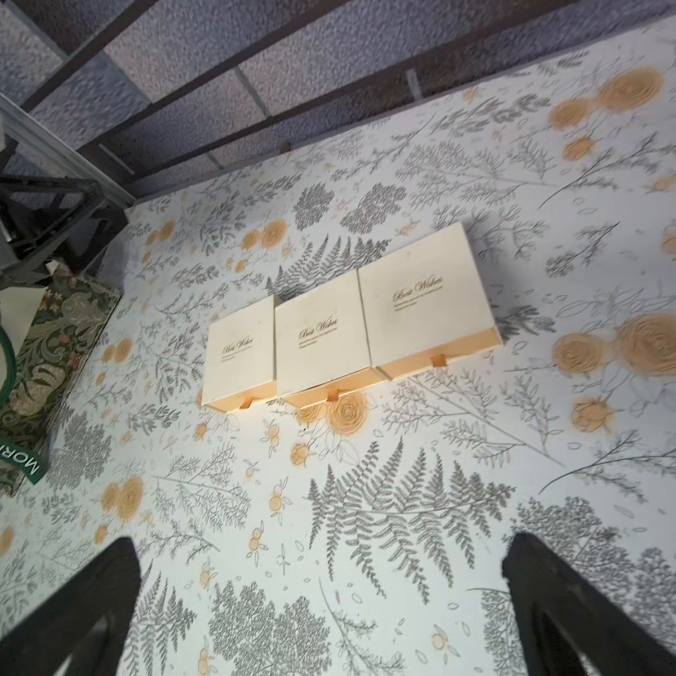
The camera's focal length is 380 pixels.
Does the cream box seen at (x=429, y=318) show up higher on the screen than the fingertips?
yes
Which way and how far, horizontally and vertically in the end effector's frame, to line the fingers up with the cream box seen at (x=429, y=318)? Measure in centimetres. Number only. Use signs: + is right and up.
(7.9, -2.3)
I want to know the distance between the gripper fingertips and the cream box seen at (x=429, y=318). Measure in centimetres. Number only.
21.2
